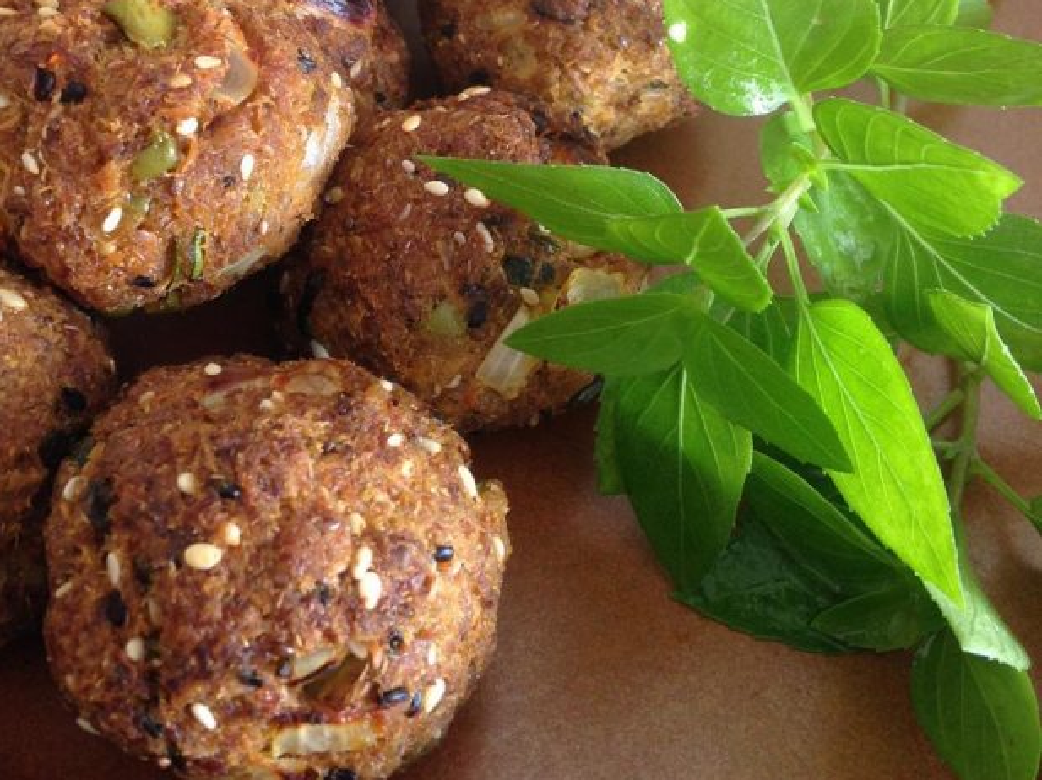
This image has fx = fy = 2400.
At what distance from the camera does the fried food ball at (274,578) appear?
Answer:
~0.239 meters
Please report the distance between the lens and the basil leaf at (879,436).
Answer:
~0.240 meters
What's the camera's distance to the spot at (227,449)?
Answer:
~0.246 meters
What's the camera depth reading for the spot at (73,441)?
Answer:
~0.260 meters
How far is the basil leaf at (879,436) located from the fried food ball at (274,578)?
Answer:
~0.062 meters
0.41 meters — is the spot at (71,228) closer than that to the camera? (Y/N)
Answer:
Y
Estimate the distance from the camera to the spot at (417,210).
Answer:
~0.281 meters
